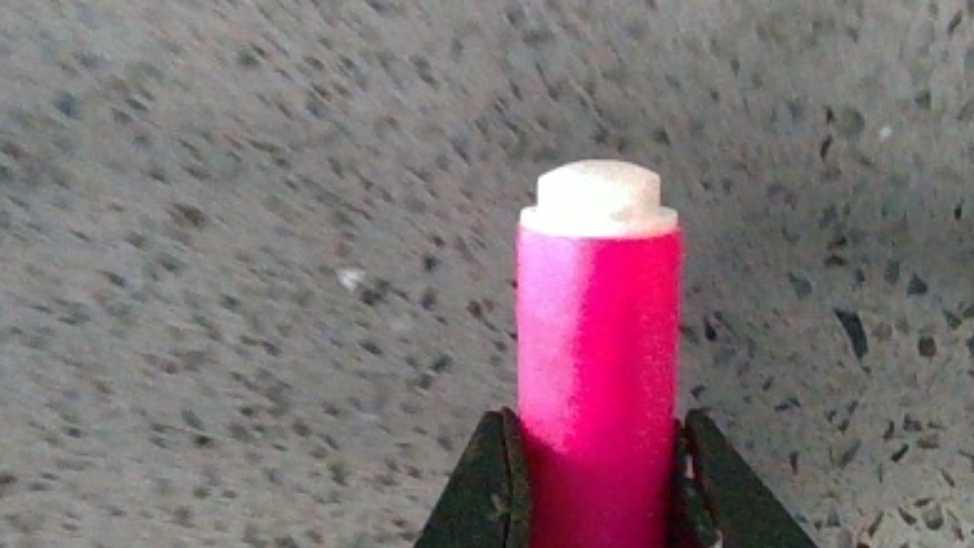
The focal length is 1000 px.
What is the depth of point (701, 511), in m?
0.082
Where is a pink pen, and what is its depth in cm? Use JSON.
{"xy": [596, 247], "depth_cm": 8.6}
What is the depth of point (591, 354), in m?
0.086
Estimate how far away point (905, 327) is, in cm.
11.9
